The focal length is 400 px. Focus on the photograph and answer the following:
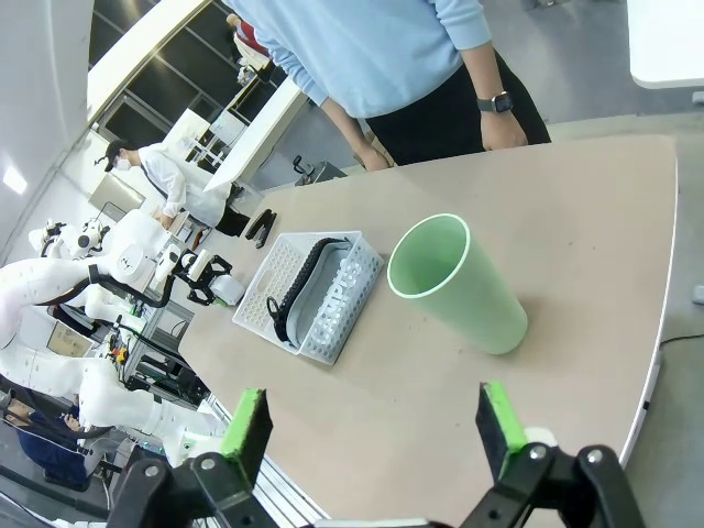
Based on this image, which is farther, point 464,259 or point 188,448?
point 188,448

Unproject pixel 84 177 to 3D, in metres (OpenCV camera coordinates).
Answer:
(-3.789, -1.319, 4.524)

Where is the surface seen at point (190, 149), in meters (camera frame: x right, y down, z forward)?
(-2.002, -1.487, 4.360)

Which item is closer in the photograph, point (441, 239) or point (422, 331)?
point (441, 239)

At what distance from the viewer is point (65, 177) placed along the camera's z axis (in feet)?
14.277

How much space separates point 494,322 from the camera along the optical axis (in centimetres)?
36.1

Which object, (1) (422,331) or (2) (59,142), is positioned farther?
(2) (59,142)

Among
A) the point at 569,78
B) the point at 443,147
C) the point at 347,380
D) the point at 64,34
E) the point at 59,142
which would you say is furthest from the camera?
the point at 59,142

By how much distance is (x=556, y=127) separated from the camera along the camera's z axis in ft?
5.511

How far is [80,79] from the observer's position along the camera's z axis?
293.4cm

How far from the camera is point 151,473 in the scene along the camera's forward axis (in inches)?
3.83

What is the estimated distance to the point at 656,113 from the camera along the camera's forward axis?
4.171 feet

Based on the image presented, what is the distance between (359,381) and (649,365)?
1.226 ft

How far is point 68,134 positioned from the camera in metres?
3.759

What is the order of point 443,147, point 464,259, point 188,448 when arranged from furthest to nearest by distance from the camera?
point 188,448 > point 443,147 > point 464,259

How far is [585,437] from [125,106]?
6.123 metres

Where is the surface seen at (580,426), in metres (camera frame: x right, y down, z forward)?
(0.206, 0.142, 0.312)

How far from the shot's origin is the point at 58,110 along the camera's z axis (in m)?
2.986

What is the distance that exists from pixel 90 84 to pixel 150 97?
942mm

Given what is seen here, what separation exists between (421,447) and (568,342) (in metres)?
0.198

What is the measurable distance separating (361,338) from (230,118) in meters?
4.390

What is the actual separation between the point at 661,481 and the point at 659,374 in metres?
0.312

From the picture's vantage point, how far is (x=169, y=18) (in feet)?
15.102
